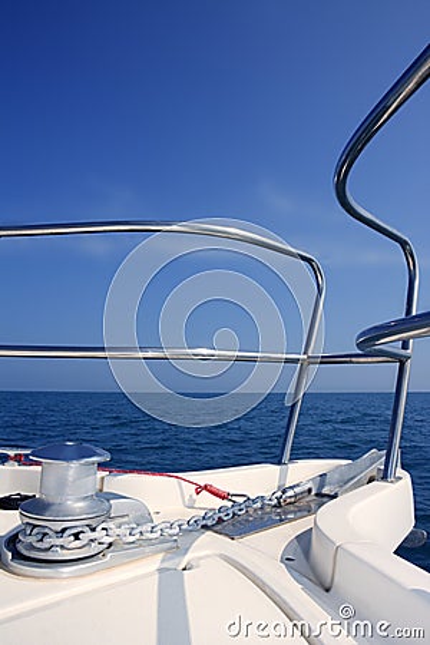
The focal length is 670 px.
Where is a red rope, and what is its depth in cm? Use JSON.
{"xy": [123, 470], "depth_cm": 176.3}
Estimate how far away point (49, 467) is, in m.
1.098
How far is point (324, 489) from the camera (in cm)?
165.0
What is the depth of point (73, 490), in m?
1.109
